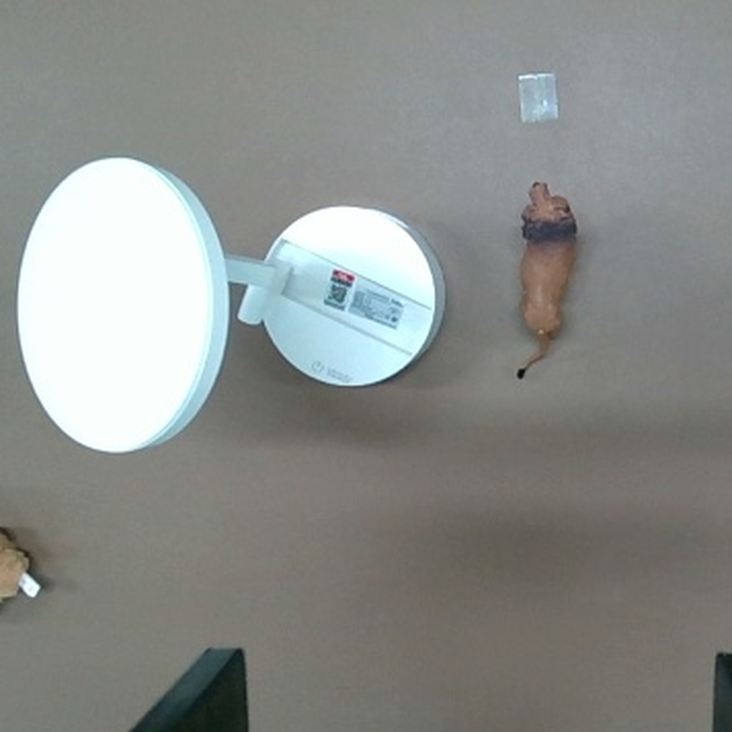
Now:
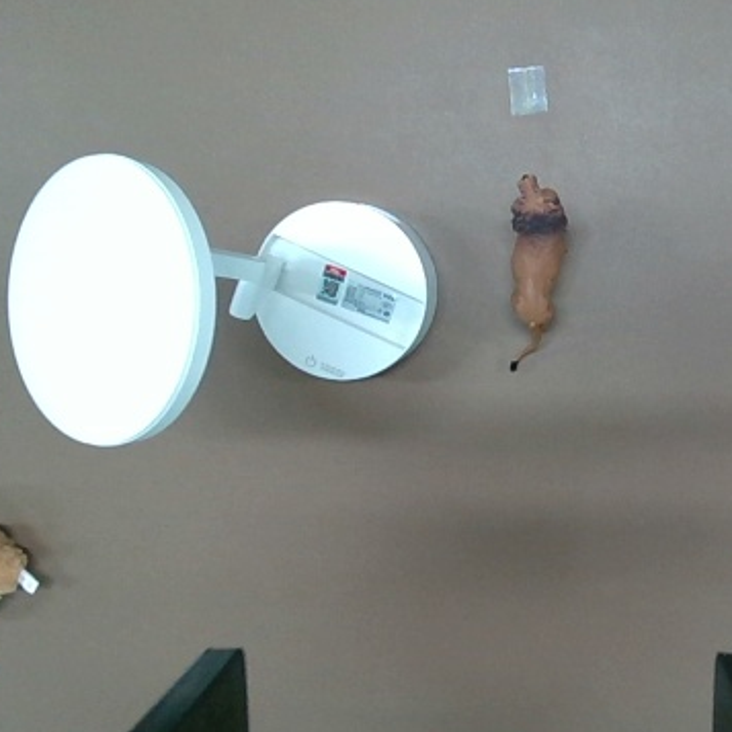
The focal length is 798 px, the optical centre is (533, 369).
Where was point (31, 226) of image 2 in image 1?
[43, 230]
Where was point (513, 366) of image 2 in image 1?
[520, 373]
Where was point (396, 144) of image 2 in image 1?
[406, 149]
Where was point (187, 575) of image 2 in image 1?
[190, 580]
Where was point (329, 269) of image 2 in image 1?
[337, 274]
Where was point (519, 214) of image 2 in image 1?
[530, 221]
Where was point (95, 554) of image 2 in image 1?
[97, 558]
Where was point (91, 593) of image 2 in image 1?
[92, 597]
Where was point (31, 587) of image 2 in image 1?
[32, 591]
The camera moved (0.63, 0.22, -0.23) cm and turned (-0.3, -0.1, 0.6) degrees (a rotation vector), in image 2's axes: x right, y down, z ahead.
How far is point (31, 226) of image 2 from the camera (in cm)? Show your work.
Same point in image 1: (43, 230)
Lens distortion: small
With the camera's turn undone = (43, 230) rotated by (0.3, 0.1, -0.6) degrees = (43, 231)
Parallax in x = 43 - 31 = 12 px
Pixels from centre = 43 - 533 = -490 px
Depth = (focal length * move right - pixels from centre * move ahead) / parallax = (798 * 0.63 - (-490) * (-0.23)) / 12 = (502.74 - 112.7) / 12 = 390.04 / 12 = 32.5 cm
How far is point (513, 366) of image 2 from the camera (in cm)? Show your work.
Same point in image 1: (520, 373)
Lens distortion: small
With the camera's turn undone = (520, 373) rotated by (0.3, 0.1, -0.6) degrees = (521, 369)
Parallax in x = 521 - 513 = 8 px, too small to triangulate
Depth ~ 55.1 cm
